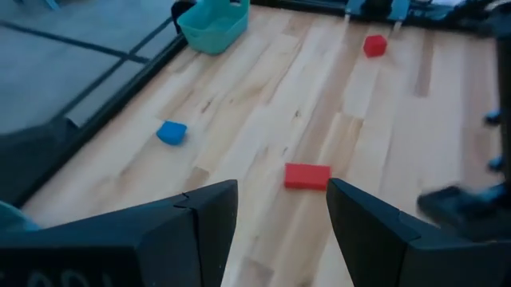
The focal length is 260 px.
Tell the distance of the fingers tips to the red block at column 307, row 176. No need to be exact.
24 centimetres

Tell the distance of the fingers tips to the small blue cube at column 171, row 131. No need to be exact.
33 centimetres

